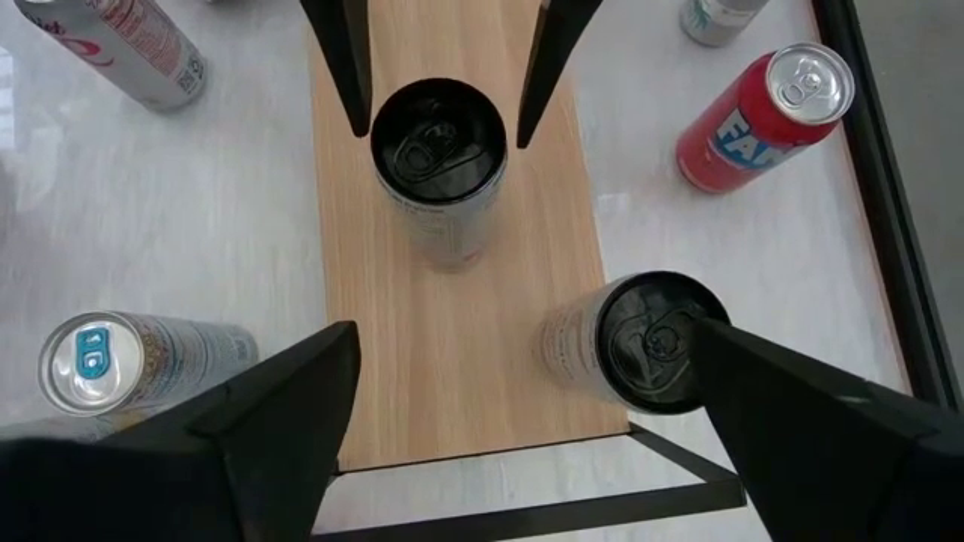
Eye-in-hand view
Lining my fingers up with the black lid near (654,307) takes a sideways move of 5.6 cm right.
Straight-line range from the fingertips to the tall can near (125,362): 23.3 cm.
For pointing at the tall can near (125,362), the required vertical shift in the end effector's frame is down.
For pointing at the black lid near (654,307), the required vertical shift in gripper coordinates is down.
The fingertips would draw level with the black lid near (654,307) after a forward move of 7.8 cm.
